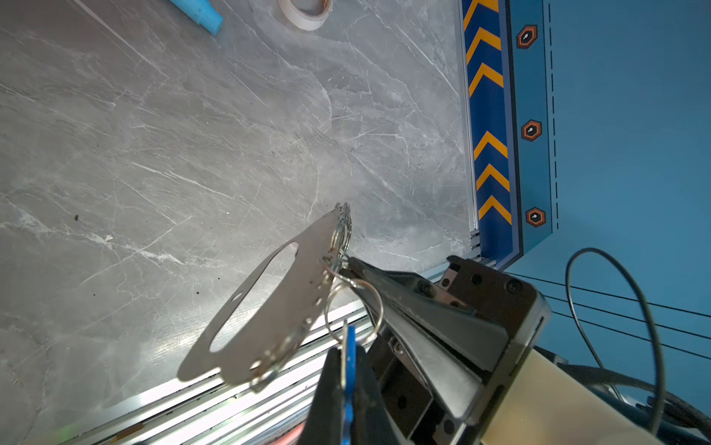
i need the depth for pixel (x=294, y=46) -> Approximately 0.414 meters.
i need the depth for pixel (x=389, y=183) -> Approximately 0.523 meters.
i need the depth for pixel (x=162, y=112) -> Approximately 0.330 meters.
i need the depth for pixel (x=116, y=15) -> Approximately 0.304 meters.
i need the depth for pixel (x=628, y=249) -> Approximately 0.501 meters.
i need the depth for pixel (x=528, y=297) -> Approximately 0.127 meters.
